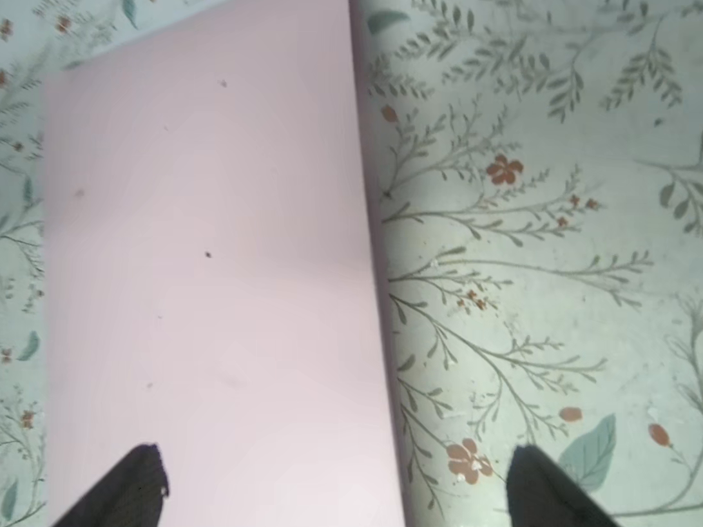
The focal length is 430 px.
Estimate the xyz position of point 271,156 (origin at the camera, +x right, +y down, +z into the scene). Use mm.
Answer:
(-42, -53, 222)

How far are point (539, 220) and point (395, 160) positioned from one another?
72 millimetres

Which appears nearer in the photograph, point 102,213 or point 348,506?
point 348,506

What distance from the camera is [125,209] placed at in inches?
10.09

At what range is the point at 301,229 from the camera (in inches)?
8.48

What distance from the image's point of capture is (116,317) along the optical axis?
0.26 m

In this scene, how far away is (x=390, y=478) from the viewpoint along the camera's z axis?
0.20 m

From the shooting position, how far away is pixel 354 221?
206mm

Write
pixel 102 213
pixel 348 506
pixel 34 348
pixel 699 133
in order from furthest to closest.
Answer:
1. pixel 34 348
2. pixel 102 213
3. pixel 348 506
4. pixel 699 133

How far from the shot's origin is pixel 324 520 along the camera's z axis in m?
0.21

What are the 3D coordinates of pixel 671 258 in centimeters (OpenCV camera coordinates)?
(12.7, -0.3, 17.8)

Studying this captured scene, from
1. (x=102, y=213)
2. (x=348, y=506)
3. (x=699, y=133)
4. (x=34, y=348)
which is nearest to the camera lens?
(x=699, y=133)

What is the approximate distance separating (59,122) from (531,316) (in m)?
0.31

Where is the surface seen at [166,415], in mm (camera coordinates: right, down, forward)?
(-103, 77, 244)

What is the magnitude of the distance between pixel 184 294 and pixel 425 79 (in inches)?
6.58

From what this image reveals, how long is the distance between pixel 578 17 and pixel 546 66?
2.3 cm

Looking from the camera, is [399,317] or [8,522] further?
[8,522]

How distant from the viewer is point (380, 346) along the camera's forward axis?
20.2cm

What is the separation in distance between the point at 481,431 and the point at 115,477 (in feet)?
0.53

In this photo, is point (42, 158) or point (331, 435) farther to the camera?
point (42, 158)

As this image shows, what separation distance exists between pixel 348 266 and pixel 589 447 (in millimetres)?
123

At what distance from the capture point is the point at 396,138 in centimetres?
21.7

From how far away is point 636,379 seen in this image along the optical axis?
18.3 centimetres
